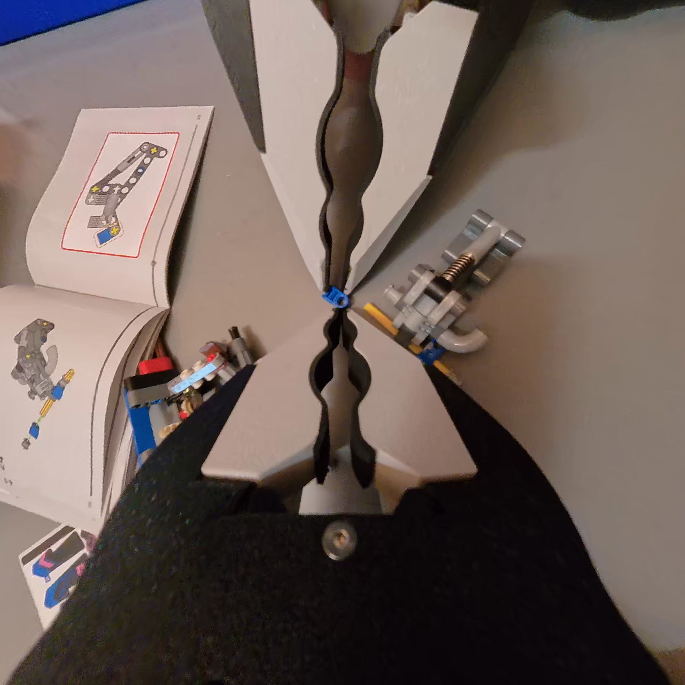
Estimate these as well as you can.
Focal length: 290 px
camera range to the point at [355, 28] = 0.10 metres
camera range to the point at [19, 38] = 0.22 metres
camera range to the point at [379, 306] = 0.15 metres
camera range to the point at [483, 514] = 0.06 metres
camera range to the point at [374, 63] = 0.09 metres
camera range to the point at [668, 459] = 0.12 metres
